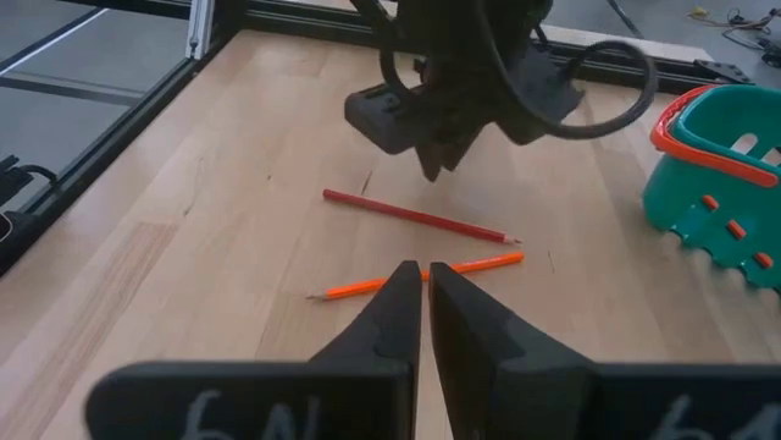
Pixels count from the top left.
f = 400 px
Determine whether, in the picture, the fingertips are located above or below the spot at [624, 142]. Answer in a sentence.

In the picture, the fingertips are below the spot at [624, 142].

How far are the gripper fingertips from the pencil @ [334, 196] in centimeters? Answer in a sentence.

The fingertips are 25.3 cm from the pencil @ [334, 196].

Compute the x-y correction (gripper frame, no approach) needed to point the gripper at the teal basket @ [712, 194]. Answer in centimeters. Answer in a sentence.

In the end effector's frame, pointing the fingers straight at the teal basket @ [712, 194] calls for a shift of 24.3 cm to the right and 3.5 cm down.

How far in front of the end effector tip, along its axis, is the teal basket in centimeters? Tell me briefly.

20.3 cm ahead.

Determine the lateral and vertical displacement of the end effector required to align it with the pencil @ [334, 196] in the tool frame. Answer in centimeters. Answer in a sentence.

The in-plane displacement from the gripper axis to the pencil @ [334, 196] amounts to 6.0 cm to the left and 4.8 cm down.

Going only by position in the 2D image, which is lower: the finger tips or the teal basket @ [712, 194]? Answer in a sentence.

The finger tips are lower in the 2D image.

